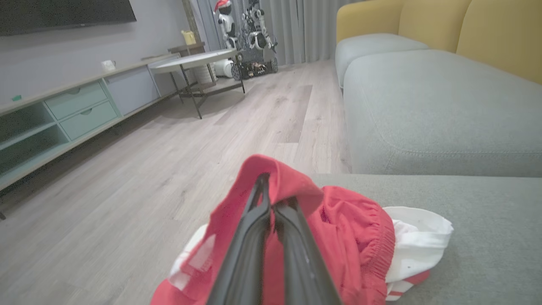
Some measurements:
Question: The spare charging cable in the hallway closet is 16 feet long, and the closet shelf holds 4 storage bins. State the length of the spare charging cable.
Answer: 16 feet

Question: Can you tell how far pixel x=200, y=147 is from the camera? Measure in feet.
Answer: about 4.5 feet

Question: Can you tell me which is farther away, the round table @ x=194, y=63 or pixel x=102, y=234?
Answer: the round table @ x=194, y=63

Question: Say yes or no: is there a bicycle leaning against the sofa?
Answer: No, there isn't.

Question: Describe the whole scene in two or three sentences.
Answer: A gripper reaches toward red and white fabric in the foreground of a living room with a pale wood floor. A sofa with grey-green seats and yellow backs is on the right, and a low cabinet with drawers runs along the left wall below a dark screen. In the background there are a table with dark legs, some robot-like equipment and grey curtains.

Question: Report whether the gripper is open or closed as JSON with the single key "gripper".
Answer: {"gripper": "closed"}

